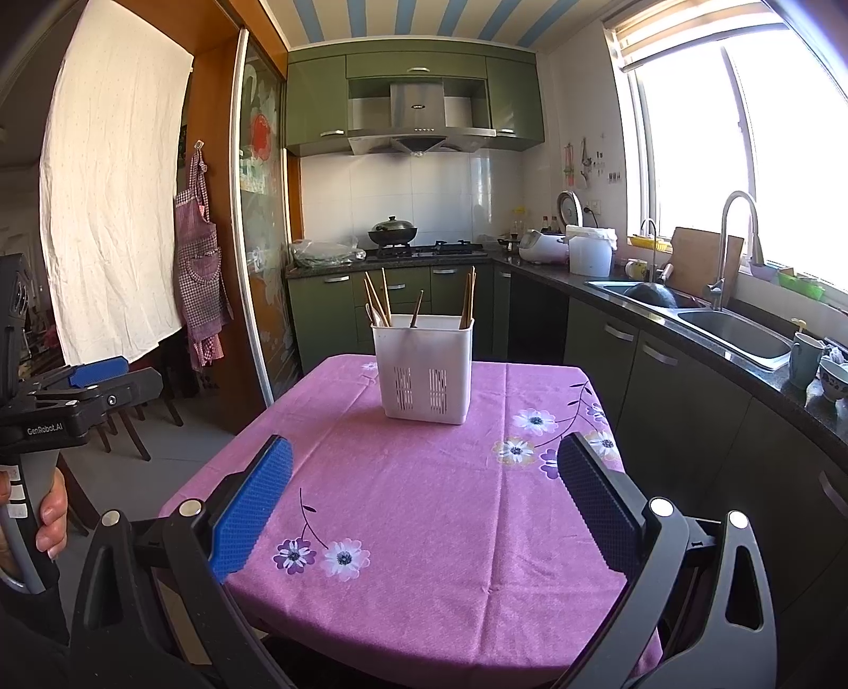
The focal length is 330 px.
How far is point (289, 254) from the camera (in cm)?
195.3
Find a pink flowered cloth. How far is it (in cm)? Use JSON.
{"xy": [419, 553], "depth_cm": 28.3}
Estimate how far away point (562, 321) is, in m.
1.197
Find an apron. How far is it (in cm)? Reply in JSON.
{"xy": [201, 297], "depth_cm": 119.6}
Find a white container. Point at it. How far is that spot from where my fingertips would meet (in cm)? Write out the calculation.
Where the fingertips would meet: pixel (423, 439), depth ≈ 12.9 cm
White container: pixel (422, 362), depth ≈ 46.2 cm
Ahead = object depth − fingertip depth = 46.2 − 12.9 = 33.3 cm
Right of the fingertips ≈ 0.1 cm
Down from the fingertips ≈ -1.9 cm
Total distance = √(ahead² + right² + down²) = √(33.3² + 0.1² + (-1.9)²) = 33.4 cm
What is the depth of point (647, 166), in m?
1.205
